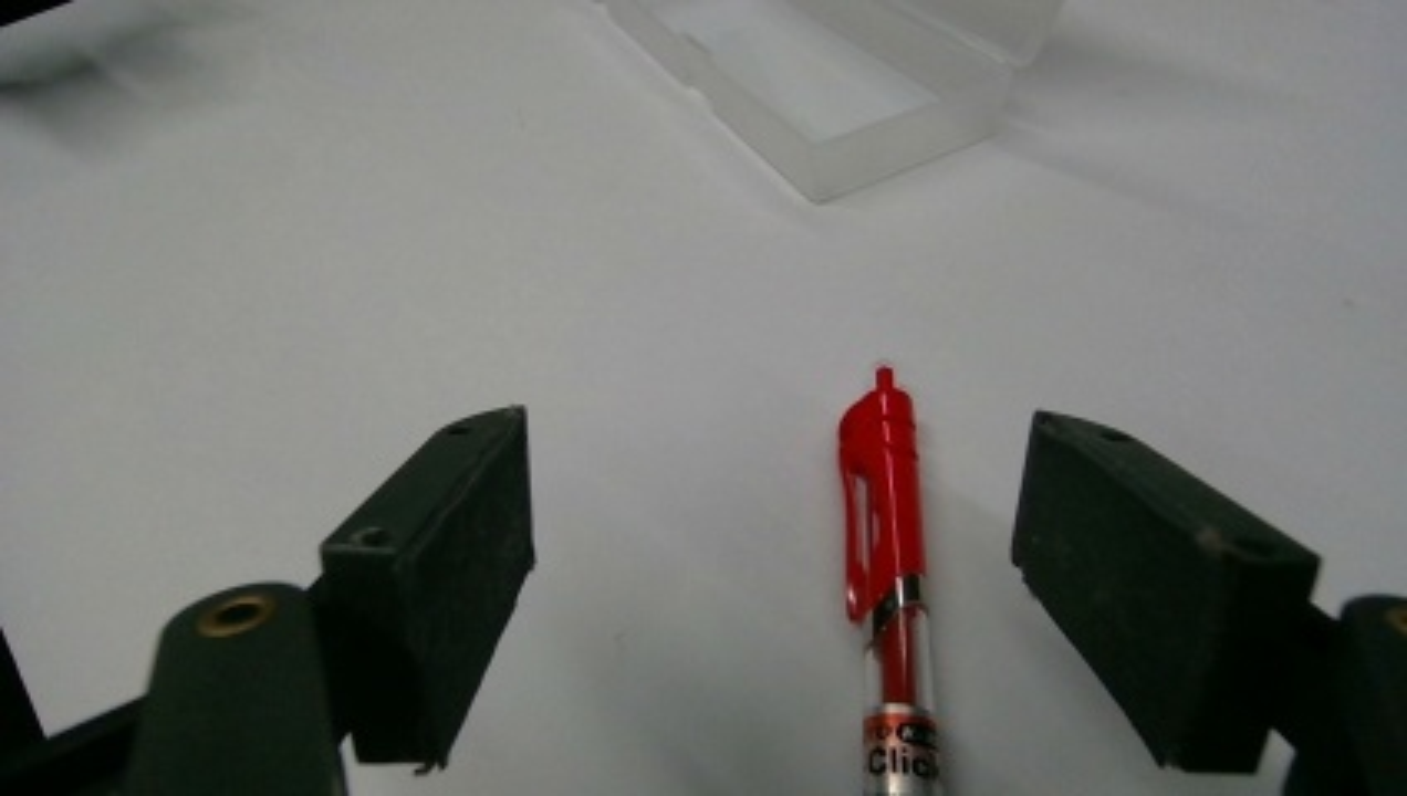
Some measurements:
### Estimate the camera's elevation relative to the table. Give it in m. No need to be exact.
0.13

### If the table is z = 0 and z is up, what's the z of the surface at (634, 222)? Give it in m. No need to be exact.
0.00

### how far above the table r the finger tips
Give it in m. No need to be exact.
0.04

